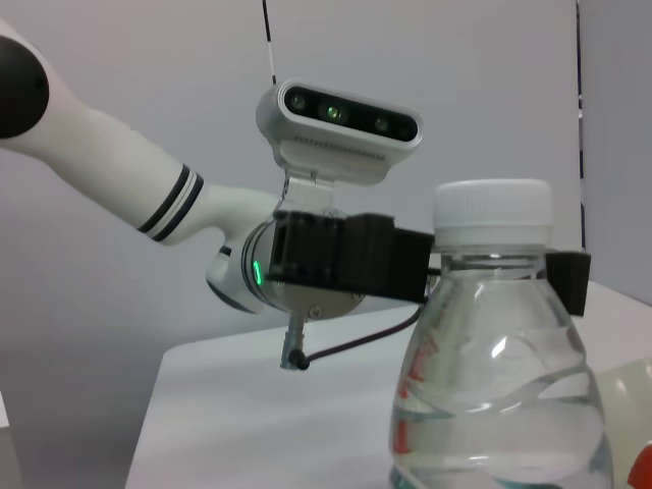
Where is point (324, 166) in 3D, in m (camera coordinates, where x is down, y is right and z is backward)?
(-0.049, -0.005, -0.377)

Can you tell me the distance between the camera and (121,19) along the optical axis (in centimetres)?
76.3

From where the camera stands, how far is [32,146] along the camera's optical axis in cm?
41.8

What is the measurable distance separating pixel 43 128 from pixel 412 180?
1.739 ft

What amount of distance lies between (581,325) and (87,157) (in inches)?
22.46

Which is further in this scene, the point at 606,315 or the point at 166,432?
the point at 606,315

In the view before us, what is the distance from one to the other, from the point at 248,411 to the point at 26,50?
0.374 meters

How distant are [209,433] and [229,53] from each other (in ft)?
1.543

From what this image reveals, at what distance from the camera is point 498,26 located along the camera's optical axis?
0.820 meters

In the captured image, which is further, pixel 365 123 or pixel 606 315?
pixel 606 315

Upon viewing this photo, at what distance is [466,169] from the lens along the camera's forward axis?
0.854 metres

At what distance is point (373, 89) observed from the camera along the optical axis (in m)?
0.818

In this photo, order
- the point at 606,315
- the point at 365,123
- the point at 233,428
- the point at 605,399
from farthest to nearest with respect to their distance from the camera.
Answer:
the point at 606,315 > the point at 233,428 > the point at 605,399 > the point at 365,123

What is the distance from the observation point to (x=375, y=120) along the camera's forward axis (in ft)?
1.165

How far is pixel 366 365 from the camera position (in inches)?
26.98

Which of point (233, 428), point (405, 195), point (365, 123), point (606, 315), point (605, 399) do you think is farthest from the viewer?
point (405, 195)

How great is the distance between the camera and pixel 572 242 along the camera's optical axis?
35.04 inches

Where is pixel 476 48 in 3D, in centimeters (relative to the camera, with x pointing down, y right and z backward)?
(-26.2, 18.9, -82.2)

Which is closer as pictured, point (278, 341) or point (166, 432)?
point (166, 432)

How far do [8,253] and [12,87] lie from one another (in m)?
0.445

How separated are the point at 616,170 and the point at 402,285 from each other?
2.032ft

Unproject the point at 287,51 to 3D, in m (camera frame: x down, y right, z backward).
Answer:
(-0.251, -0.059, -0.798)

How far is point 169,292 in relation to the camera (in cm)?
82.3
